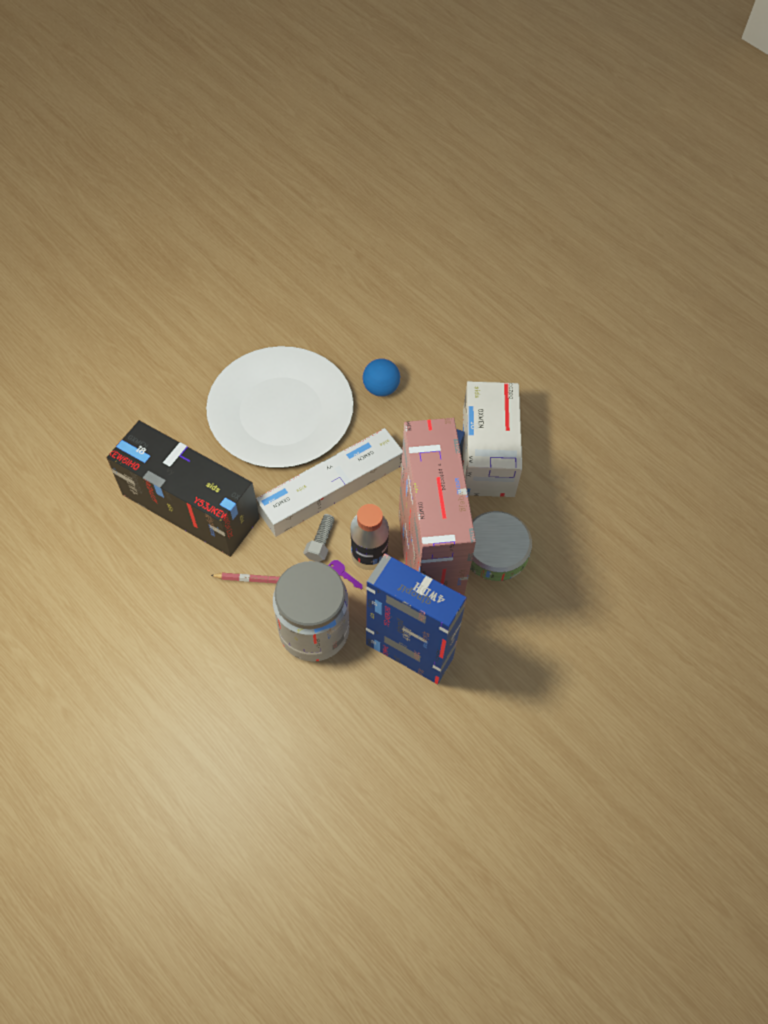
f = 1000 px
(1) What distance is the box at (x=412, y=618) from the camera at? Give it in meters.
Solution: Looks like 1.1 meters.
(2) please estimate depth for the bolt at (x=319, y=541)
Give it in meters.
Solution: The bolt at (x=319, y=541) sits about 1.3 meters away.
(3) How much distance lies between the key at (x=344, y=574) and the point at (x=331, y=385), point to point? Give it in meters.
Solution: Straight line: 0.3 meters.
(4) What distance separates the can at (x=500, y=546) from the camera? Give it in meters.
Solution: It's about 1.2 meters away.
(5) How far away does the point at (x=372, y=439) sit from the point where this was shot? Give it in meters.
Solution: Roughly 1.3 meters.
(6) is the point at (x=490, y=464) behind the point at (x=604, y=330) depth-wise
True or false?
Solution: False.
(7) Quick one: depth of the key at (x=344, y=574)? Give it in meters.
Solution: Depth: 1.2 meters.
